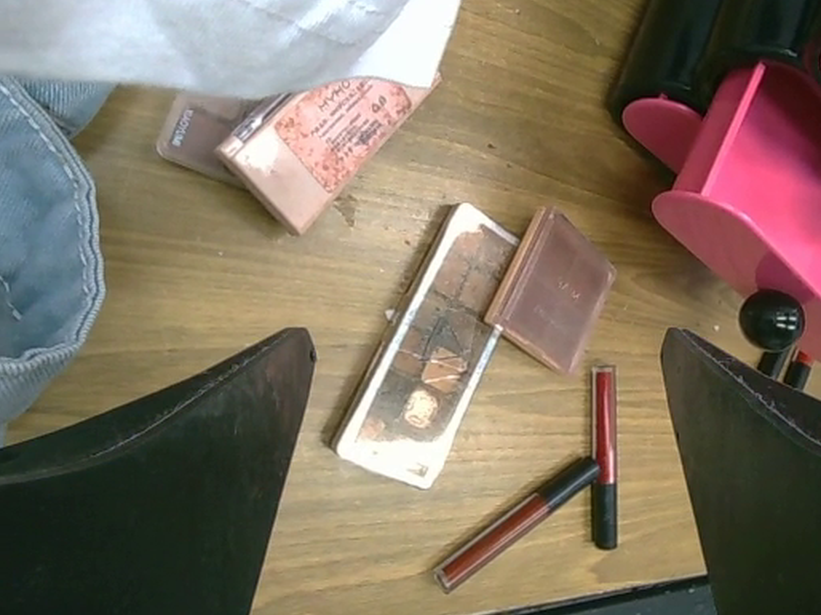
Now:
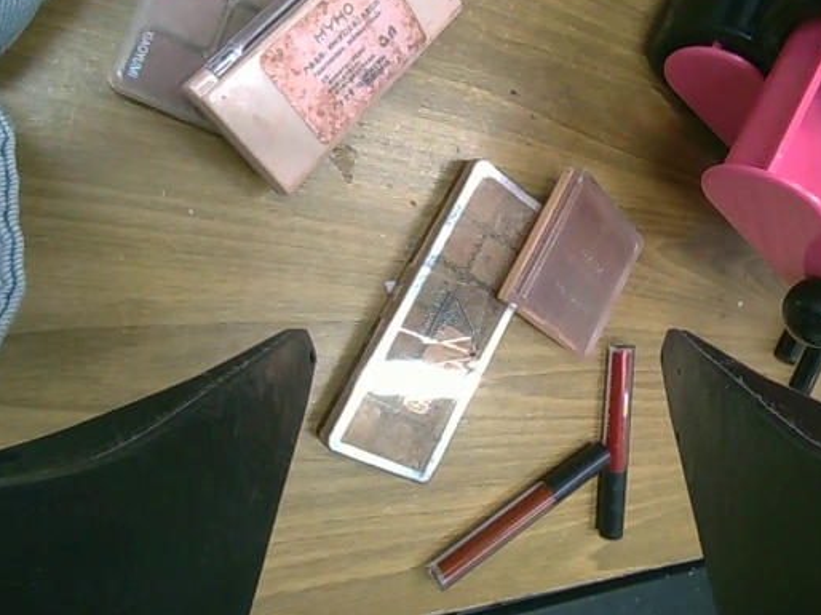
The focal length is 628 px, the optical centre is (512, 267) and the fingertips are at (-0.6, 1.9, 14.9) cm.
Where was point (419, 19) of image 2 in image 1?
[405, 89]
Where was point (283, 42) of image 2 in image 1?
[294, 112]
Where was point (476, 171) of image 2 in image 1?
[460, 213]
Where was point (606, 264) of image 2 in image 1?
[581, 290]
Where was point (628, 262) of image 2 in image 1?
[603, 289]
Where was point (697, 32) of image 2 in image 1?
[646, 87]
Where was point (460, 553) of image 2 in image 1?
[462, 559]
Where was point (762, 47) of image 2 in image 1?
[700, 95]
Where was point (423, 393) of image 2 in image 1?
[421, 408]
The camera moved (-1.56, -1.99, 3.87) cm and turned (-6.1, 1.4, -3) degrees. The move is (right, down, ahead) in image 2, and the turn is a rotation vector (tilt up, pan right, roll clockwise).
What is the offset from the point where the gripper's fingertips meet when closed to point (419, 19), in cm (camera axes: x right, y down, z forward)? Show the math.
Match in image 1: (405, 89)
Lens distortion: small
Without the rotation = (405, 89) rotated by (6.1, -1.4, 3) degrees = (396, 7)
Parallax in x = 396 - 419 = -23 px
Pixels from centre = 396 - 512 = -116 px
Depth = (focal length * move right - pixels from centre * move ahead) / parallax = (628 * (-1.56) - (-116) * 3.87) / (-23) = (-979.68 - (-448.92)) / (-23) = -530.76 / (-23) = 23.1 cm
Right of the camera = (x - centre x) * depth / focal length = (419 - 512) * 23.1 / 628 = -3.4 cm
Down from the camera = (y - centre y) * depth / focal length = (19 - 267) * 23.1 / 628 = -9.1 cm
From the fingertips = (right, down, depth) - fingertips = (-3.4, -9.1, 23.1) - (-0.6, 1.9, 14.9) = (-2.8, -11.0, 8.2) cm
Would closing now pinch that exact spot? no
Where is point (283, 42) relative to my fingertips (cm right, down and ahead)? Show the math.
Match in image 1: (294, 112)
Lens distortion: small
Without the rotation = (294, 112) rotated by (6.1, -1.4, 3) degrees = (279, 25)
Parallax in y = 25 - 42 = -17 px
Pixels from centre = 25 - 267 = -242 px
Depth = (focal length * move down - pixels from centre * move ahead) / parallax = (628 * (-1.99) - (-242) * 3.87) / (-17) = (-1249.72 - (-936.54)) / (-17) = -313.18 / (-17) = 18.4 cm
Right of the camera = (x - centre x) * depth / focal length = (283 - 512) * 18.4 / 628 = -6.7 cm
Down from the camera = (y - centre y) * depth / focal length = (42 - 267) * 18.4 / 628 = -6.6 cm
From the fingertips = (right, down, depth) - fingertips = (-6.7, -6.6, 18.4) - (-0.6, 1.9, 14.9) = (-6.1, -8.5, 3.5) cm
Would closing now pinch that exact spot? no
